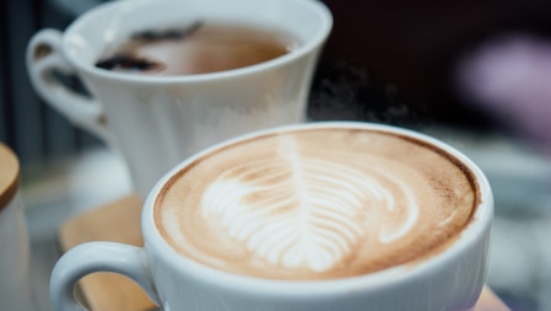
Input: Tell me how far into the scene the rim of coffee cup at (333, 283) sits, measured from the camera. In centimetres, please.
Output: About 33.2 centimetres
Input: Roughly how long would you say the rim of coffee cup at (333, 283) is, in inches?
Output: About 4.0 inches
